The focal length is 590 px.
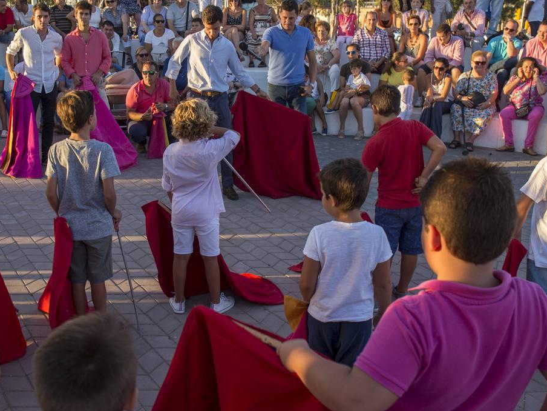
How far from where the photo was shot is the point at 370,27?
1206cm

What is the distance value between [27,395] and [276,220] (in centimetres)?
383

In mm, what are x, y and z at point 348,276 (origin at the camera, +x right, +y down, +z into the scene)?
(384, 366, 3091)

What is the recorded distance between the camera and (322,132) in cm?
1152

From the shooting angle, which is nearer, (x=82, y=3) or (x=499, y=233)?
(x=499, y=233)

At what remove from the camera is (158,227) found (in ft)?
15.2

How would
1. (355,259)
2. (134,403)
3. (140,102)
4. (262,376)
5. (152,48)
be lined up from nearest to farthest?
(134,403)
(262,376)
(355,259)
(140,102)
(152,48)

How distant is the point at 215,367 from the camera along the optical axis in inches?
87.0

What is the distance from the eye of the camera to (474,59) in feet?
33.7

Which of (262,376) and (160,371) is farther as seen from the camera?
(160,371)

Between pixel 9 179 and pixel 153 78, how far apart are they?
2.71 m

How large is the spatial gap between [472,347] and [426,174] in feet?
10.3

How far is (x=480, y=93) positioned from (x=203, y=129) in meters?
7.53

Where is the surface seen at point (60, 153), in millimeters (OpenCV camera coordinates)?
(-1415, -348, 3800)

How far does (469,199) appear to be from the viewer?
1589 millimetres

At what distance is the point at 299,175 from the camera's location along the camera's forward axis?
25.2 feet

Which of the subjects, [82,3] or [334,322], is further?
[82,3]

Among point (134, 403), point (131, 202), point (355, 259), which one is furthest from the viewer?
point (131, 202)

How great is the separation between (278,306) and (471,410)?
11.0 ft

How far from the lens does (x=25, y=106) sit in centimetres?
816

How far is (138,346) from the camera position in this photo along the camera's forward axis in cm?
416

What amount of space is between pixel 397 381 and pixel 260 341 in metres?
0.67

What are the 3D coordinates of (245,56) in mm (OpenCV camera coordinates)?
(-668, -3564, 14090)
